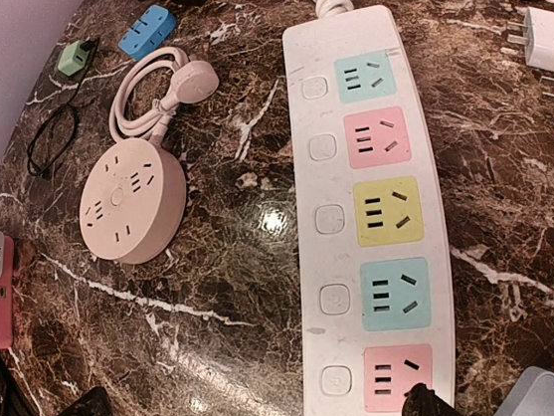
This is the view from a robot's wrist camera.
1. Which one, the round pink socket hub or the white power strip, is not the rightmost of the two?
the round pink socket hub
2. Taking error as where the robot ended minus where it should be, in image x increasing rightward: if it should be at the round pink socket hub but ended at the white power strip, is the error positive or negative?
positive
